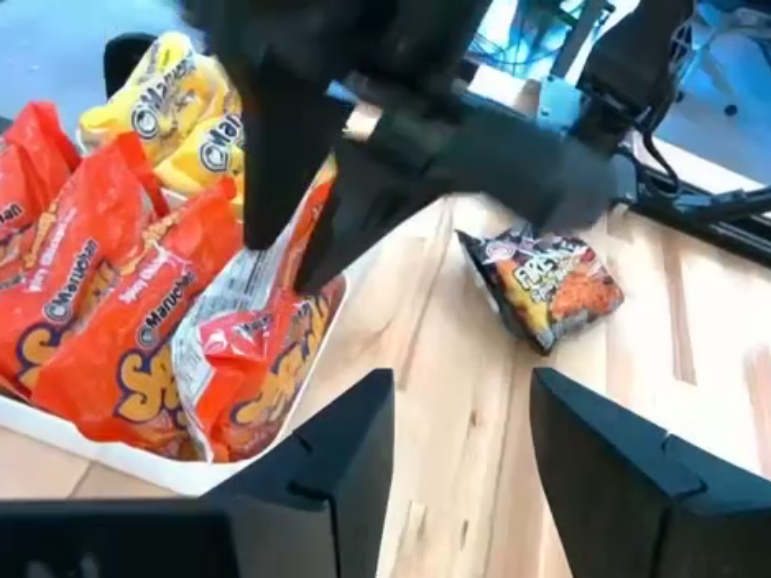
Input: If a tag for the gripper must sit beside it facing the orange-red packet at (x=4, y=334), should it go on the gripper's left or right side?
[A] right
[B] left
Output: [B] left
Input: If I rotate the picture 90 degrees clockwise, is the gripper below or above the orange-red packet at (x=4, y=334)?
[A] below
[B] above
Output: [A] below
